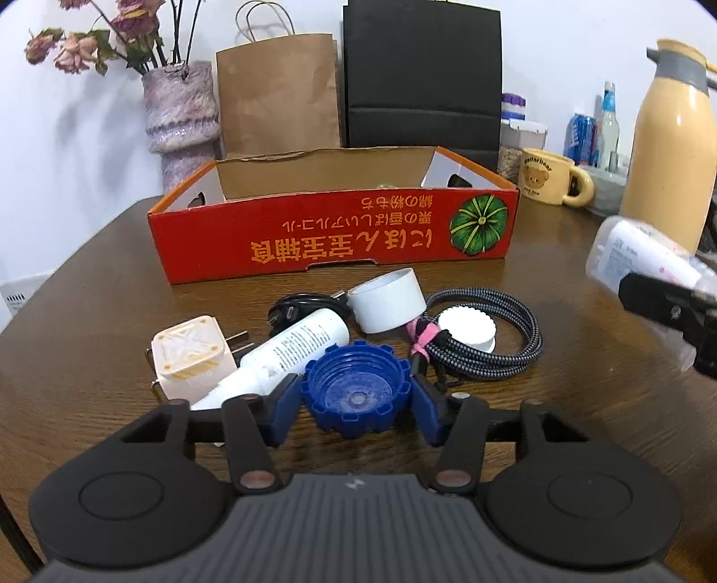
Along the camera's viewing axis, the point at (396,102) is 44.8cm out.
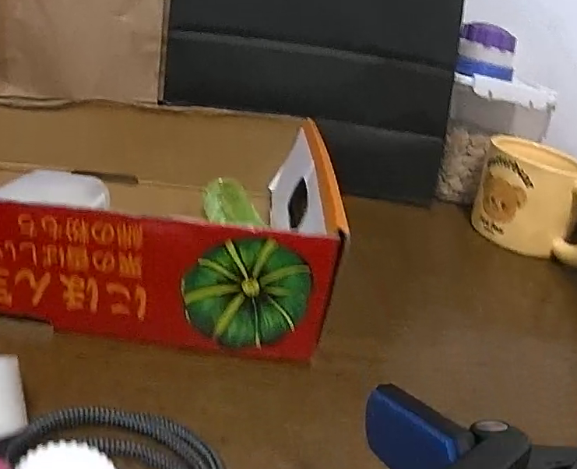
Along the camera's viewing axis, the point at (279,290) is 26.1cm out.
